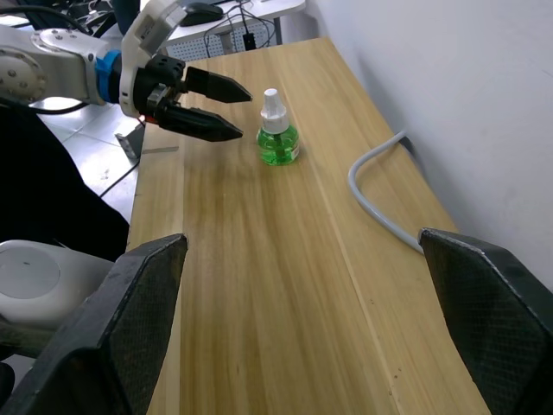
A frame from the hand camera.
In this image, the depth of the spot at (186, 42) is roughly 31.0 inches.
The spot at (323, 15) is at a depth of 29.4 inches.
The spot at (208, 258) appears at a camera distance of 11.7 inches.
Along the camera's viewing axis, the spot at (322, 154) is 14.6 inches out.
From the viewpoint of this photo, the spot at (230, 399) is 8.8 inches away.
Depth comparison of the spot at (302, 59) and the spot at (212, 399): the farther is the spot at (302, 59).
